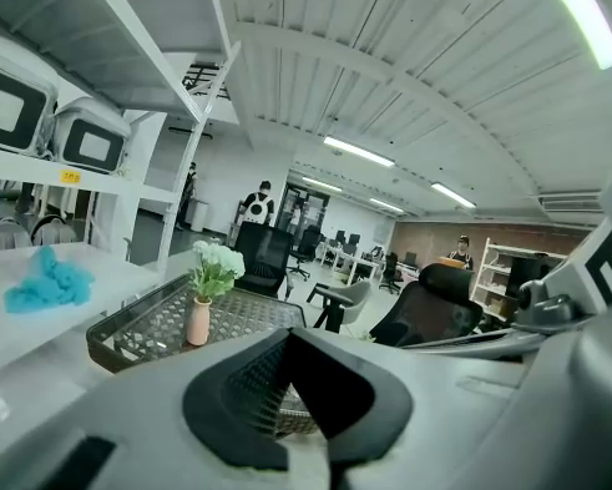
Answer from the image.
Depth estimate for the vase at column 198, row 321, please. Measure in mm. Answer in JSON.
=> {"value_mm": 421}
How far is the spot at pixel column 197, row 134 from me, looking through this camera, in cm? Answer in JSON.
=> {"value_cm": 75.7}
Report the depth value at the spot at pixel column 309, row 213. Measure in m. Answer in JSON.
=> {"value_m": 4.526}
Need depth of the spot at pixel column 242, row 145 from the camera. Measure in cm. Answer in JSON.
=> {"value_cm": 401.5}
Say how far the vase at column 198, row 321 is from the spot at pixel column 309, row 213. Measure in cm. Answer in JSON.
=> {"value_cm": 423.1}
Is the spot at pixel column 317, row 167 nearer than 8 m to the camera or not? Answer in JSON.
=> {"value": true}
